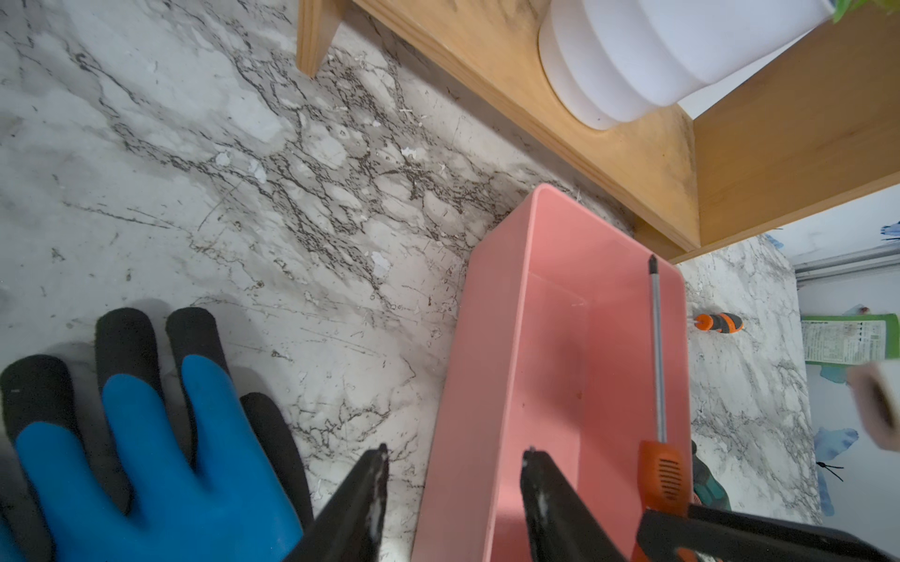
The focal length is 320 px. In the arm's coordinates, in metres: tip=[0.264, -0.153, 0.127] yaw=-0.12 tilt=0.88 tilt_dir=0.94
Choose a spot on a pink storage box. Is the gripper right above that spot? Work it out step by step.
Pink storage box: pixel (548, 385)
Spot straight below the gripper: (355, 420)
Offset right in the image ≈ 0.148 m
Offset up in the image ≈ 0.018 m
Image right, in the arm's axes = (cos(yaw), sin(yaw)) = (cos(-0.12), sin(-0.12)) = (0.993, -0.120)
Image up, in the arm's axes = (-sin(yaw), cos(yaw)) = (0.120, 0.993)
Move = offset right · image right + offset up · image up = 0.148 · (0.993, -0.120) + 0.018 · (0.120, 0.993) = (0.149, 0.000) m
Goal = tip + move = (0.264, -0.153) + (0.149, 0.000) = (0.413, -0.153) m
Distance to move = √(0.149² + 0.000²) = 0.149 m
Lined up (within 0.02 m)? 0.149 ≥ 0.02, so no
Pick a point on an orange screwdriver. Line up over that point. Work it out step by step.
Orange screwdriver: pixel (663, 486)
Spot straight below the gripper: (355, 420)
Offset right in the image ≈ 0.127 m
Offset up in the image ≈ -0.026 m
Image right, in the arm's axes = (cos(yaw), sin(yaw)) = (cos(-0.12), sin(-0.12)) = (0.993, -0.120)
Image up, in the arm's axes = (-sin(yaw), cos(yaw)) = (0.120, 0.993)
Move = offset right · image right + offset up · image up = 0.127 · (0.993, -0.120) + (-0.026) · (0.120, 0.993) = (0.123, -0.041) m
Goal = tip + move = (0.264, -0.153) + (0.123, -0.041) = (0.387, -0.194) m
Distance to move = √(0.123² + (-0.041)²) = 0.130 m
Already lined up (within 0.02 m)? 0.130 ≥ 0.02, so no
